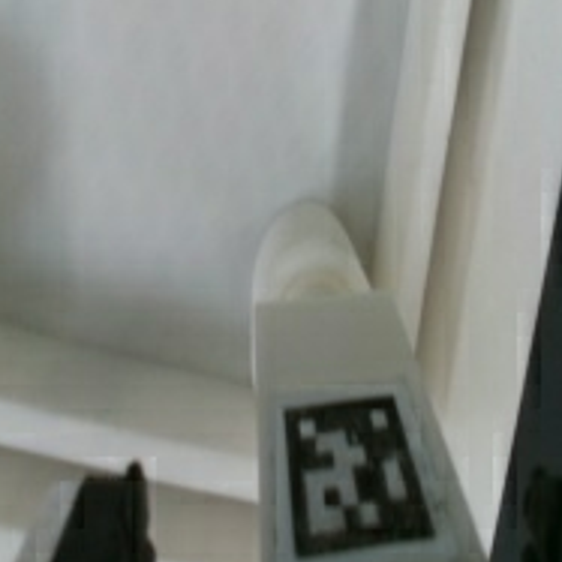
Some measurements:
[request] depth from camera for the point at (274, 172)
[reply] Approximately 5.4 in.
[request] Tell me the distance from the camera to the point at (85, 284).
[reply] Approximately 5.3 in.
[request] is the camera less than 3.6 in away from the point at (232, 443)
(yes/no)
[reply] No.
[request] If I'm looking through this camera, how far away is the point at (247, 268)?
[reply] Approximately 5.5 in.
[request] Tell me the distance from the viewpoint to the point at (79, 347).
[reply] Approximately 5.3 in.
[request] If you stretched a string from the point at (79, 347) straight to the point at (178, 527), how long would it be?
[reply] Approximately 1.6 in.
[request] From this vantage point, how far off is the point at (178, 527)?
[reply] Approximately 5.0 in.
